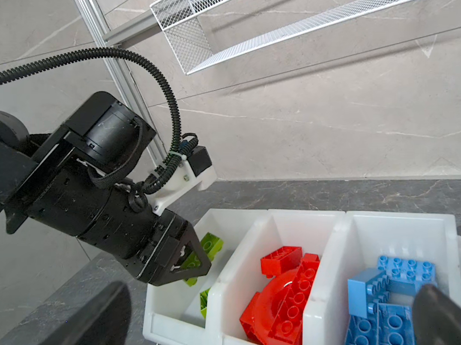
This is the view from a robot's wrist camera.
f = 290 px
Query: Give me the side offset to the blue bin at (405, 229), measured from the fingertips. Round it.
Result: right 6 in
Query: I need the distance from the fingertips to the red bin at (297, 229). Round it.
Result: 13 in
Query: After a 10 in push forward along its pointing axis, is the end effector still shy of the blue bin at (405, 229)? (yes/no)
Result: no
